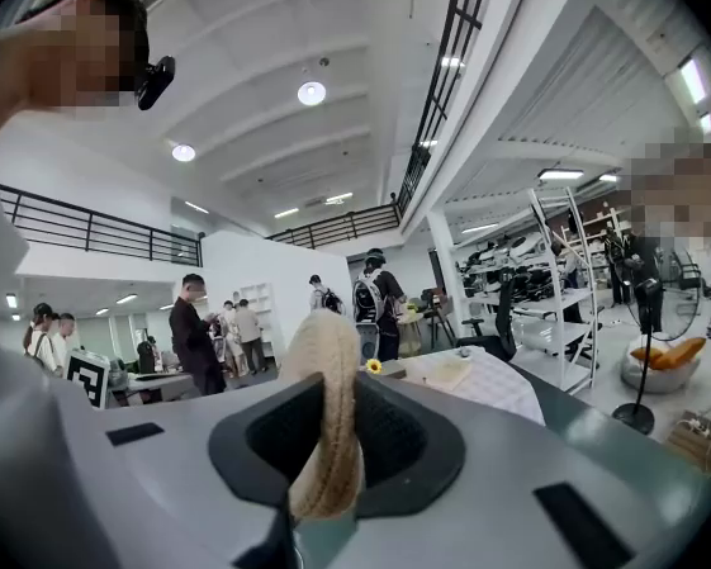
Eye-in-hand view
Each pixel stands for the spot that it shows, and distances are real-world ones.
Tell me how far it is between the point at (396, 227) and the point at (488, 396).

5.5 m

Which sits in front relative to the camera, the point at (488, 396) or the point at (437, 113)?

the point at (488, 396)

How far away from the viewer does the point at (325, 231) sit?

5.8 m

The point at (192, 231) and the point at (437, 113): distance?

8.4 m

